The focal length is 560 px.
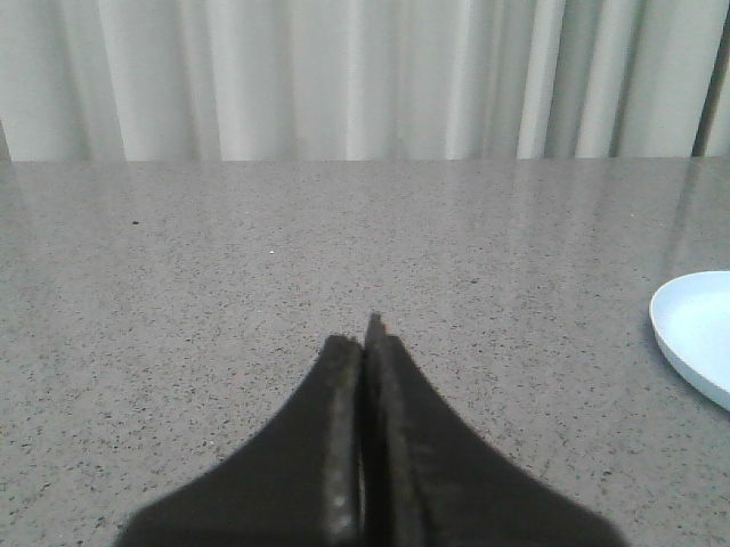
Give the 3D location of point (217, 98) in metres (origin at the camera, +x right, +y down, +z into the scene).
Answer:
(-0.200, -0.201, 0.755)

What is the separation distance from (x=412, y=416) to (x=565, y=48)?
2.510 feet

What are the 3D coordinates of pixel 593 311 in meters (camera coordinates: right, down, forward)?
(0.176, 0.049, 0.435)

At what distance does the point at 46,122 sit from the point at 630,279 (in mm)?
747

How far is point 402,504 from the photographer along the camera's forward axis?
7.2 centimetres

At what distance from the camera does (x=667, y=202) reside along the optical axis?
0.638m

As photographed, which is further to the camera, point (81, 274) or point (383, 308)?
point (81, 274)

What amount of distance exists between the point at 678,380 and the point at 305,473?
0.365 meters

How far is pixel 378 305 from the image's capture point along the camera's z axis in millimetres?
443

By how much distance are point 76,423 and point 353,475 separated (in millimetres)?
316

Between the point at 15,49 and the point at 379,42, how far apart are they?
0.464m

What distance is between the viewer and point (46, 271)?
0.495 m

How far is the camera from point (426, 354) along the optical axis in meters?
0.386

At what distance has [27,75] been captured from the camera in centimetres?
73.5

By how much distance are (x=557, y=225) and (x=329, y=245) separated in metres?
0.238

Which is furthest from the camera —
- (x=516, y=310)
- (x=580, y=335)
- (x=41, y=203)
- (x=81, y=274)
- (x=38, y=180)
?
(x=38, y=180)

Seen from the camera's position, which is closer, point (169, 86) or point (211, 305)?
point (211, 305)

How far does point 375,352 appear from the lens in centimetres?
11.2

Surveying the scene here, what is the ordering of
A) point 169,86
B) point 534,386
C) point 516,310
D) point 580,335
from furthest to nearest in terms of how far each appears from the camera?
point 169,86 → point 516,310 → point 580,335 → point 534,386

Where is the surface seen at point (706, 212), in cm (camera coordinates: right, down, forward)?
(36.9, -3.9, 61.1)

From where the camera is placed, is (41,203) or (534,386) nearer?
(534,386)

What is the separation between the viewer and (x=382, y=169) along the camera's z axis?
0.751m

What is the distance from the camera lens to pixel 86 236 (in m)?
0.563
